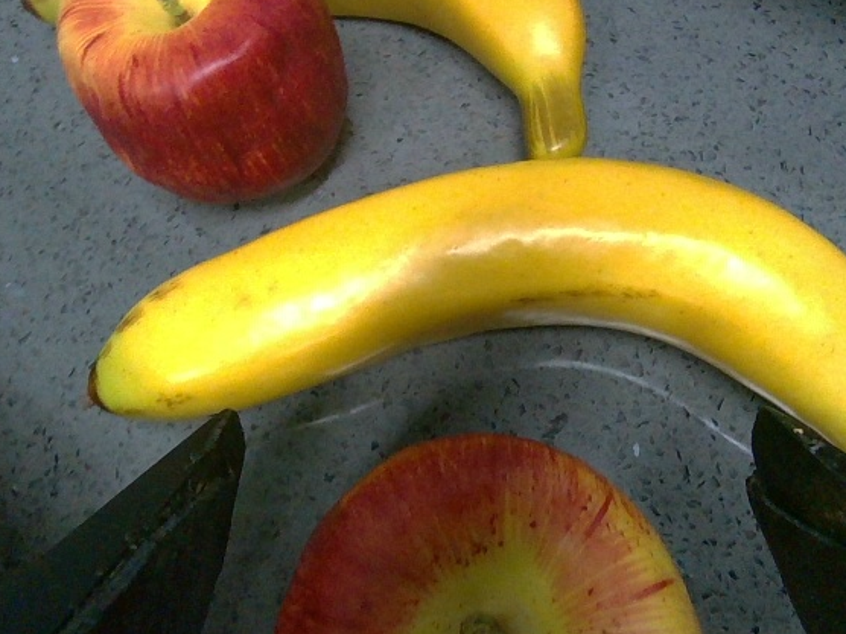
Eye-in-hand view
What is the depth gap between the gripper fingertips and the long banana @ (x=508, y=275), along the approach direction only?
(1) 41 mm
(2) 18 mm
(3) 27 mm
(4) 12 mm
(1)
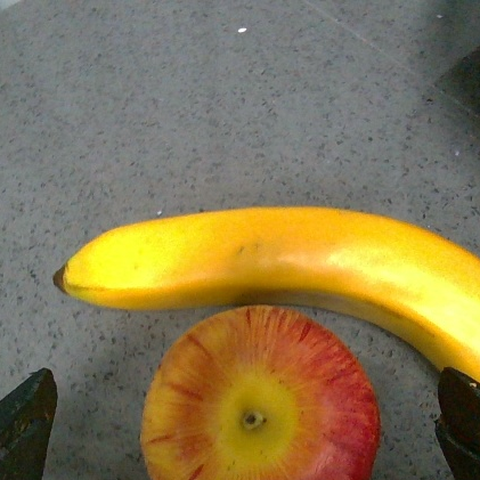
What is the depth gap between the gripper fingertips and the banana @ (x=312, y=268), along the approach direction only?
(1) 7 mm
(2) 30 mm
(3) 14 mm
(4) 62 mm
(4)
